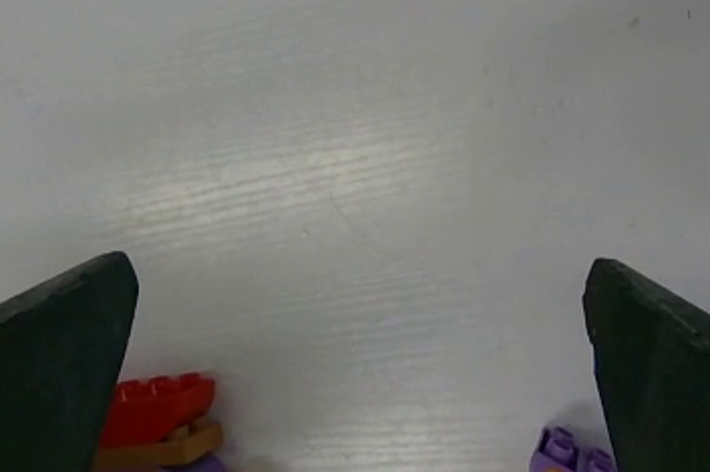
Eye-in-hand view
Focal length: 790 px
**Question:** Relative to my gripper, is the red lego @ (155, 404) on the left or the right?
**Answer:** left

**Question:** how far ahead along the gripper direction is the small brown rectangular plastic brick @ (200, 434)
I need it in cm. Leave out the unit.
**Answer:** 4.6

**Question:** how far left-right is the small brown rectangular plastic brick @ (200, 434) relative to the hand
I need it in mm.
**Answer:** left 72

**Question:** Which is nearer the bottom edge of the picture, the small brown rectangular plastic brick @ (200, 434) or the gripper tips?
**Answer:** the small brown rectangular plastic brick @ (200, 434)

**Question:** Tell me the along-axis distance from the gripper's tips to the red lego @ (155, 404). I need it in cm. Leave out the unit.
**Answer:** 5.4

